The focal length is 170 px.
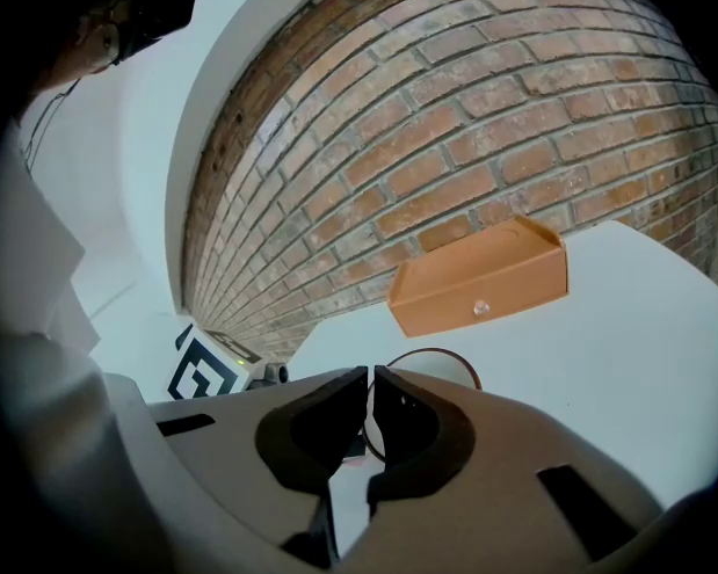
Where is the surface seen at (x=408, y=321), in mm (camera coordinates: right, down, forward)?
(75, 53, 254)

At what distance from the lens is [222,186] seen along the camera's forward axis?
1.440 ft

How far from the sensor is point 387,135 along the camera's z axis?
23.8 cm

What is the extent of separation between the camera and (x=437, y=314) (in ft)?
0.747

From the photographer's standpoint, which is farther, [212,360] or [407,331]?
[407,331]

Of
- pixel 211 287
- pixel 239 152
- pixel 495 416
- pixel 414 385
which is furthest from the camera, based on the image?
pixel 211 287

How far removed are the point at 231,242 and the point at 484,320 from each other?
771mm

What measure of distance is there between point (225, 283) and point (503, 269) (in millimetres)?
1024

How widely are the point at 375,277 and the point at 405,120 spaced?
1.057 ft

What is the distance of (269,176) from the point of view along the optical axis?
365mm

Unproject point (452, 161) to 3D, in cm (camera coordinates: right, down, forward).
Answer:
(15.2, -20.5, 22.5)

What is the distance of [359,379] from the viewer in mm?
96

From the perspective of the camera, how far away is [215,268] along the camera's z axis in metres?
0.734

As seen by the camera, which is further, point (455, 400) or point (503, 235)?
point (503, 235)

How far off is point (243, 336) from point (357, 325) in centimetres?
107.8

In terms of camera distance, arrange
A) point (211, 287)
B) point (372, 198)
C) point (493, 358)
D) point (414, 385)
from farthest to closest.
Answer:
point (211, 287)
point (372, 198)
point (493, 358)
point (414, 385)

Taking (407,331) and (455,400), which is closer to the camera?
(455,400)

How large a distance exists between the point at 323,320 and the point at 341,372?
1.590 ft

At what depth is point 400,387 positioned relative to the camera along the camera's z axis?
7.9 cm

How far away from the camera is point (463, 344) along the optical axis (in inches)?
7.93

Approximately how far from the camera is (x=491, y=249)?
0.211 m

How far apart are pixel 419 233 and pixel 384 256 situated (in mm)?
90

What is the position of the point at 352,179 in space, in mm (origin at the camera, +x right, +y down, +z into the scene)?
(-15, -208, 304)
